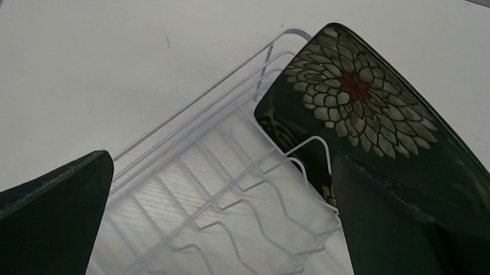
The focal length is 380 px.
Am I to the right of the square black floral plate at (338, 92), meaning I should slide left? Reply YES or NO. Answer: NO
How far in the gripper's pointing direction does the square black floral plate lie beyond the fingertips in inches? Just the number. Answer: 5
